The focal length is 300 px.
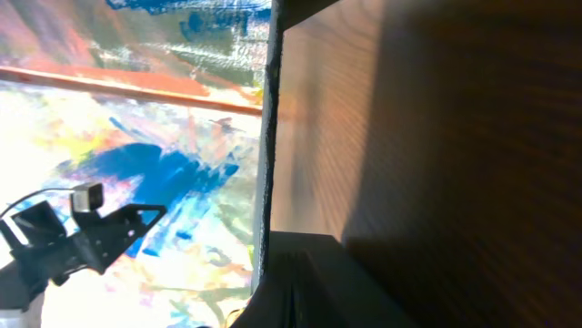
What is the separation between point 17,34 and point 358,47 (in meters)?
1.049

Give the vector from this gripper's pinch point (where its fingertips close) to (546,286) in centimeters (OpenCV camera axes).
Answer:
(9.2, 0.9, 0.9)

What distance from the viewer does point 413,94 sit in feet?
0.642

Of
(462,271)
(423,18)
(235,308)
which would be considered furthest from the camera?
(235,308)

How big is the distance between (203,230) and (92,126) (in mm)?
553

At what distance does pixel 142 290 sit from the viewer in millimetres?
1315

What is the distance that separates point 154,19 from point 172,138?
375mm

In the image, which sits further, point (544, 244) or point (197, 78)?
point (197, 78)

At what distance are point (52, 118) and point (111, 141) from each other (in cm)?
18.7

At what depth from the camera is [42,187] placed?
1.044m

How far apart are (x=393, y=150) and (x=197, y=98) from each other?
0.871m

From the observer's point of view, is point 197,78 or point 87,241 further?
point 197,78

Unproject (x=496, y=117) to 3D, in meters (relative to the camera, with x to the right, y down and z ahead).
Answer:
(0.093, -0.020, 0.130)

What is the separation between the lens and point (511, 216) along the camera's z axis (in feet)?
0.389

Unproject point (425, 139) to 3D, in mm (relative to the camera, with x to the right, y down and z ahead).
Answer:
(83, -14, 178)

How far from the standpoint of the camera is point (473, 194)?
139 millimetres

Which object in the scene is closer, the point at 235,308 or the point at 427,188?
the point at 427,188

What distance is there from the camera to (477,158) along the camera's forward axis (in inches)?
5.42

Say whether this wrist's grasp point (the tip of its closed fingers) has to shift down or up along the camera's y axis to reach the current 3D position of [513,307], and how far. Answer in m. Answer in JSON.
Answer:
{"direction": "down", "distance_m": 0.022}

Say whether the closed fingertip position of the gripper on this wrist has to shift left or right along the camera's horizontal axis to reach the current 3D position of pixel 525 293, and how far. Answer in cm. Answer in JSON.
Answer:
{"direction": "right", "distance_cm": 9.0}

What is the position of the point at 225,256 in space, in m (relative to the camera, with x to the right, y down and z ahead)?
(-0.274, 0.405, 1.277)

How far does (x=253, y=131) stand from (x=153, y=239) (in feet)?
2.036

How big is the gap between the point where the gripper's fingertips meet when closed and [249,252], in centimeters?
125.0

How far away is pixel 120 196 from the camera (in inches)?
43.06

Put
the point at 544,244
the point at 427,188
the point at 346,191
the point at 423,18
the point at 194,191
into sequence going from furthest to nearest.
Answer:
the point at 194,191, the point at 346,191, the point at 423,18, the point at 427,188, the point at 544,244

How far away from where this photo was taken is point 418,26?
0.645ft

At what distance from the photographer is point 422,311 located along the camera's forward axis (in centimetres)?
16.4
